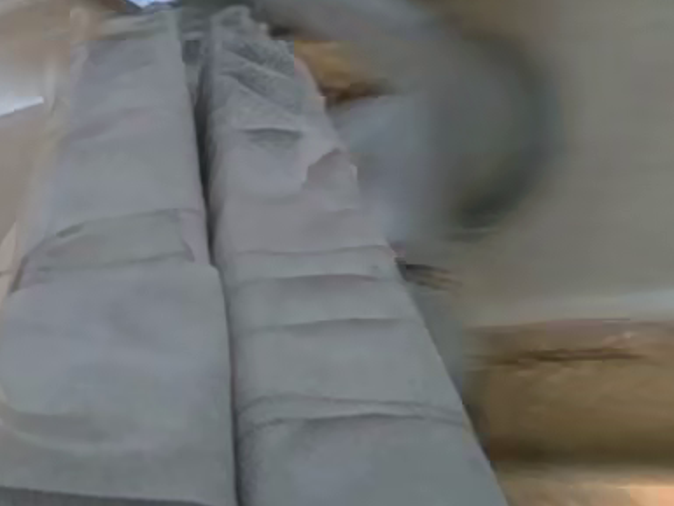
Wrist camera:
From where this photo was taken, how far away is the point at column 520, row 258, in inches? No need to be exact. It's about 11 in away.
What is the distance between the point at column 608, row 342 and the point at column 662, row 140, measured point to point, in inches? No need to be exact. ~2 in
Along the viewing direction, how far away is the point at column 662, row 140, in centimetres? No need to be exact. 27 cm.
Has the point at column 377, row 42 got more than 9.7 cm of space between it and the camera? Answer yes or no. yes
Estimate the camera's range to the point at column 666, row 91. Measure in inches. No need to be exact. I'd estimate 11 in.
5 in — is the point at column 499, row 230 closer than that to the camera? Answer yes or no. no
